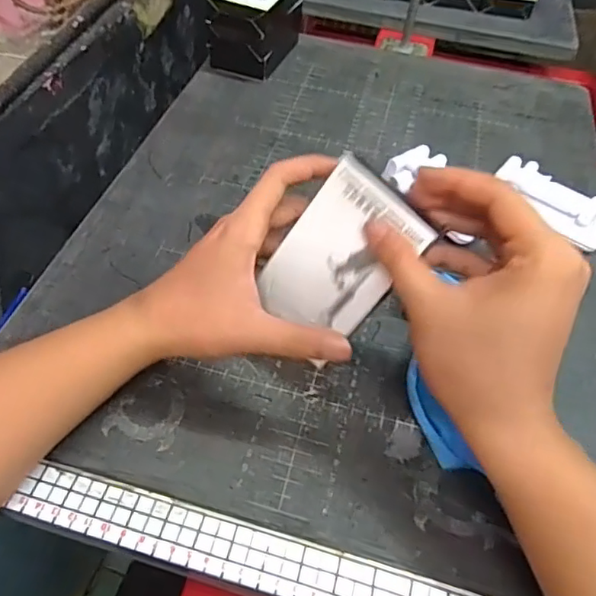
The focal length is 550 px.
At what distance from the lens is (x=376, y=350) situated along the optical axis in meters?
0.403

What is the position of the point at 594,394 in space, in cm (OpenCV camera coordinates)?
(20.5, 6.8, 39.5)

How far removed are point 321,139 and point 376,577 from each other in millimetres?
416

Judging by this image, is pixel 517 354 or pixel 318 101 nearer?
pixel 517 354

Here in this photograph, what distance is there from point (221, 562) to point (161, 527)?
0.039 m

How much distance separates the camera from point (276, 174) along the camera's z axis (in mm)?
339

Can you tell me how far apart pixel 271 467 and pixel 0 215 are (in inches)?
25.72

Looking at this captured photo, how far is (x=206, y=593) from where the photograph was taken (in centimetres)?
30.0

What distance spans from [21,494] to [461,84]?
2.054ft

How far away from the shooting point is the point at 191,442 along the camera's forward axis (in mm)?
342

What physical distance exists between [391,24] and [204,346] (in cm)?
67.1

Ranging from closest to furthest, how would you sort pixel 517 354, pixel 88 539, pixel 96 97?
pixel 517 354 → pixel 88 539 → pixel 96 97

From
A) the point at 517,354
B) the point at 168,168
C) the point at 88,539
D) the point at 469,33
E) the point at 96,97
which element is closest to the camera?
the point at 517,354

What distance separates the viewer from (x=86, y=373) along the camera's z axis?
307mm

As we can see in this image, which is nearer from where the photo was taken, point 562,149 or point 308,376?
point 308,376

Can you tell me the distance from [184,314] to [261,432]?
9.5 centimetres

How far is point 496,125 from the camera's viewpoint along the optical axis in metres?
0.619

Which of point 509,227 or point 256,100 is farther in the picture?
point 256,100

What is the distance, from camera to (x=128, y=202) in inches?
18.80

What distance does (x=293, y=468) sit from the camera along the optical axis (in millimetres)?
338

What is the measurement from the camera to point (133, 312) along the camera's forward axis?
0.323m

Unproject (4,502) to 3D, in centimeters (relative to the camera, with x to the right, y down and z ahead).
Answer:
(-16.6, 11.6, 29.9)

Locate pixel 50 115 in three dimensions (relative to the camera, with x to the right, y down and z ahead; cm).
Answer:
(-38.7, -28.4, 83.9)
